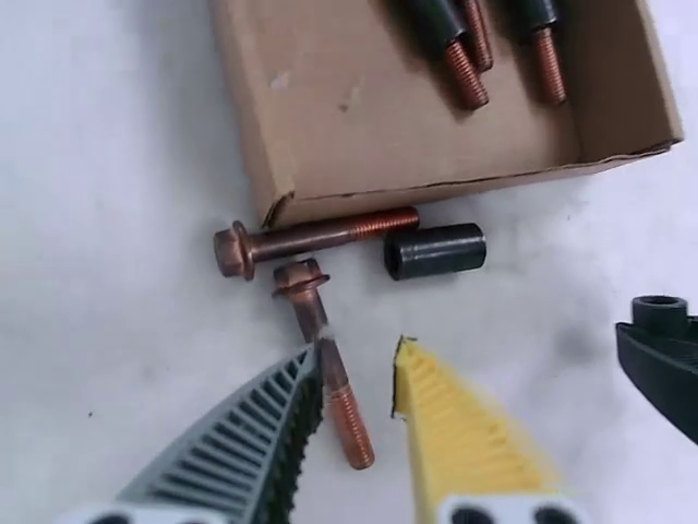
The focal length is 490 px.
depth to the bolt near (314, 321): 17 centimetres
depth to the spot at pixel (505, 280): 21 centimetres
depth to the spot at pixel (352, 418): 17 centimetres
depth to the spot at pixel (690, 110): 26 centimetres
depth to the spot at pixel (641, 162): 24 centimetres
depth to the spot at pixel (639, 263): 23 centimetres
